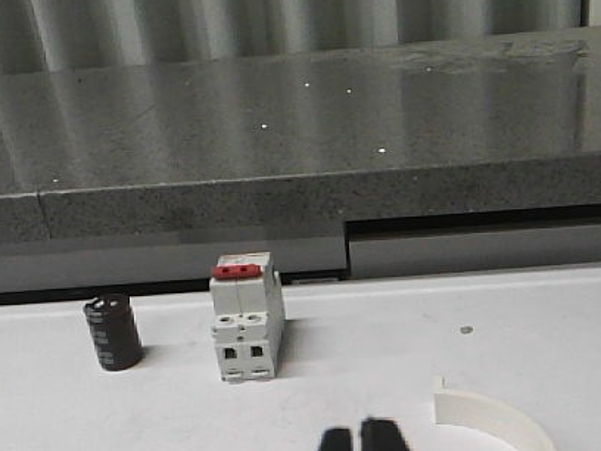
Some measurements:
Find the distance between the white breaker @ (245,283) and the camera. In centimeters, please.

46.2 centimeters

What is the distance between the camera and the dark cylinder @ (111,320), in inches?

19.2 inches

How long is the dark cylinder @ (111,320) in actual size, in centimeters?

5.2 centimeters

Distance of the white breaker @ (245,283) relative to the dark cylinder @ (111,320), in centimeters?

9.9 centimeters

